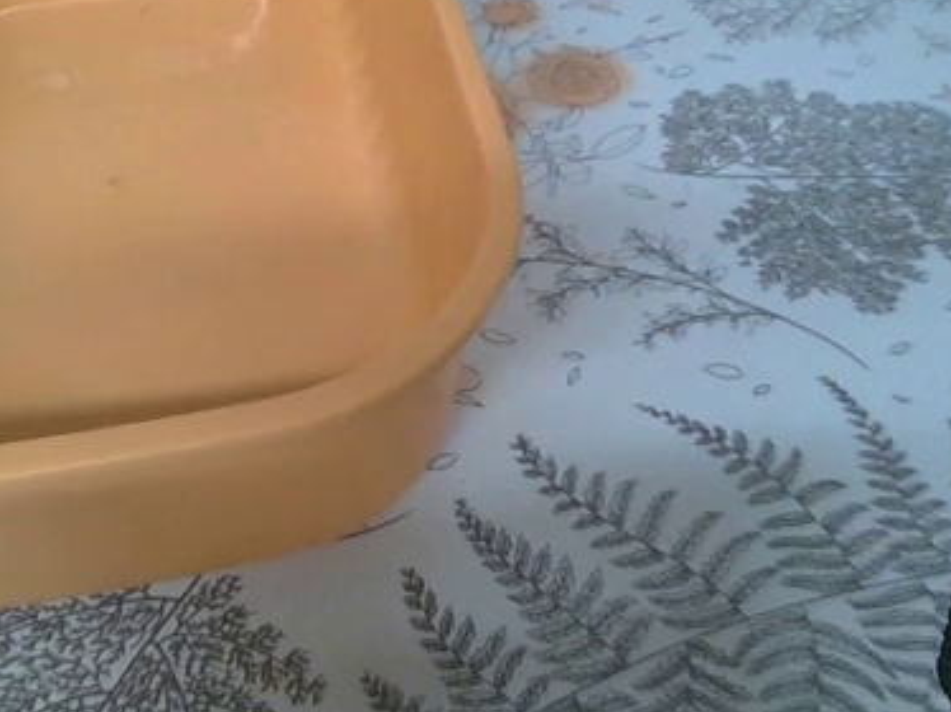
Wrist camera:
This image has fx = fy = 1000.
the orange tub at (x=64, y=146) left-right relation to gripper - Left.
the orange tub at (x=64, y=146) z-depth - 26.4 cm.
